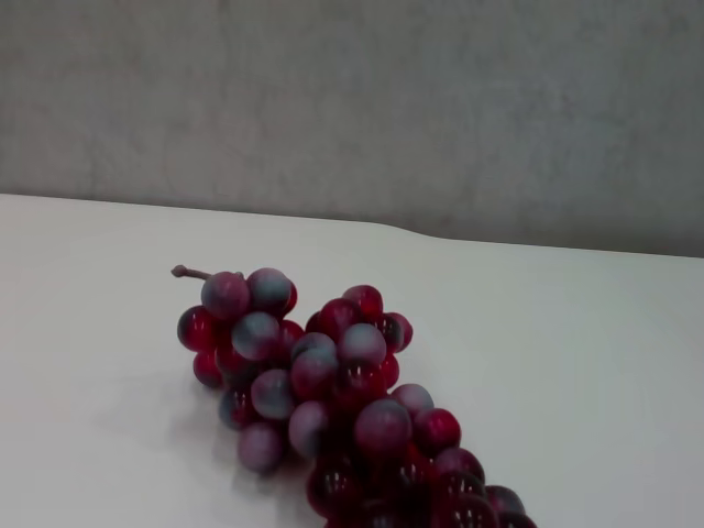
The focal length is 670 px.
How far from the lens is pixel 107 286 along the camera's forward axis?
37.5 centimetres

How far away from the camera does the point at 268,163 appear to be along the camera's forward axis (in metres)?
0.51

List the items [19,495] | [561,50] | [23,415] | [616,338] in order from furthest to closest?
[561,50] → [616,338] → [23,415] → [19,495]

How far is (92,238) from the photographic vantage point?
1.437 feet

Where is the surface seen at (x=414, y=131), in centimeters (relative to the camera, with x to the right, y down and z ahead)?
(5.2, -10.2, 50.3)

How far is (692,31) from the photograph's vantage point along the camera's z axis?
48.1 centimetres

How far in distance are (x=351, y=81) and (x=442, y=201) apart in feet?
0.39

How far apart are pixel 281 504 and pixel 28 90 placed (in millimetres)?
380

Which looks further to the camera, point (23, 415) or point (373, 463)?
point (23, 415)

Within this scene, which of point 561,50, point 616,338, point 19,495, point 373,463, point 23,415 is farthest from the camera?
point 561,50

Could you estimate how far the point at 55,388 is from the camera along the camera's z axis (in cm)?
28.2

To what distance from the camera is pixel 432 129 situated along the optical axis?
0.50 meters

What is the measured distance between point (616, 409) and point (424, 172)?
10.23 inches

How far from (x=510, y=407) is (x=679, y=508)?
7.6cm

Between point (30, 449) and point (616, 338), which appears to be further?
point (616, 338)

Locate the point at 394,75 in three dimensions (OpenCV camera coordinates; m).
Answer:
(0.036, -0.139, 0.485)

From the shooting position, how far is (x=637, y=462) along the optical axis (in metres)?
0.27

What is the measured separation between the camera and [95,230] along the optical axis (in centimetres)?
45.1

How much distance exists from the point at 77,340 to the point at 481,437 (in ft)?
0.62

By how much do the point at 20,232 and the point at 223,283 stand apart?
0.26 m

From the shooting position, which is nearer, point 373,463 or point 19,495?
point 373,463

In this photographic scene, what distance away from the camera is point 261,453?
0.23 meters

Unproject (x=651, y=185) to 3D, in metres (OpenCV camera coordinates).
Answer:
(0.241, -0.064, 0.532)
